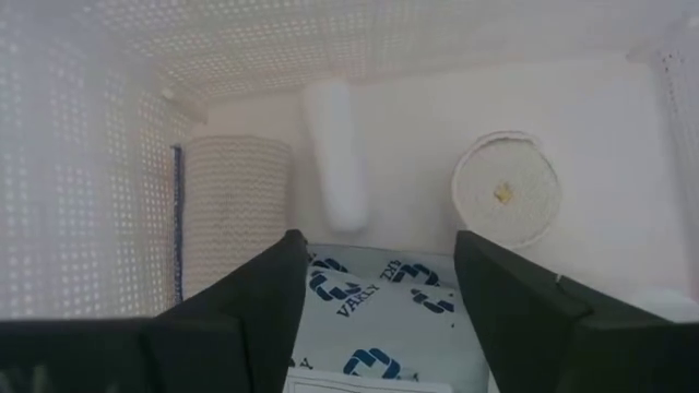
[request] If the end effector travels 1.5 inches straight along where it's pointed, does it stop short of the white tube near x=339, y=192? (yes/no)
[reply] Yes.
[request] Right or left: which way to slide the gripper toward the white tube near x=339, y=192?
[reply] Left.
